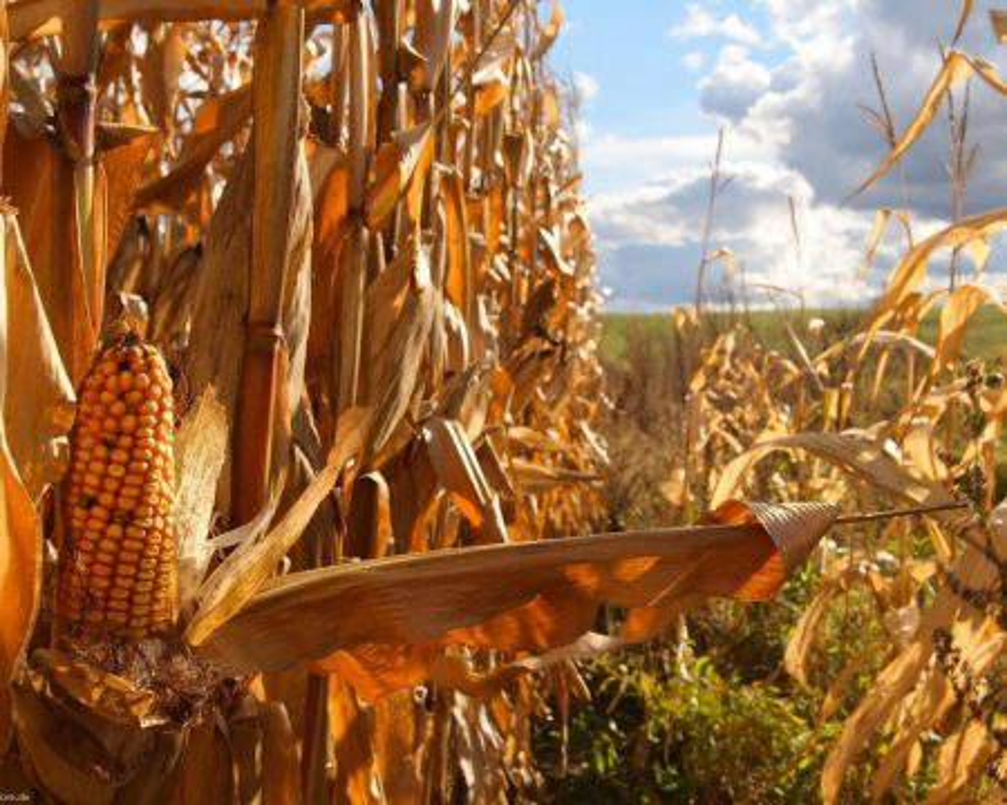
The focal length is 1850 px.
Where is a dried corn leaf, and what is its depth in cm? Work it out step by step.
Position in the image: (506, 589)
Endpoints: (198, 642), (820, 535)
Size in the image = √((820 − 198)² + (642 − 535)²) = 631 px
Physical size ≈ 32.0 cm
Distance = focal length × physical size ÷ size in the image = 1850 × 32.0 ÷ 631 = 93.8 cm
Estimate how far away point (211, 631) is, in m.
0.91
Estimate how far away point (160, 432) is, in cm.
87.9
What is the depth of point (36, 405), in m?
0.88
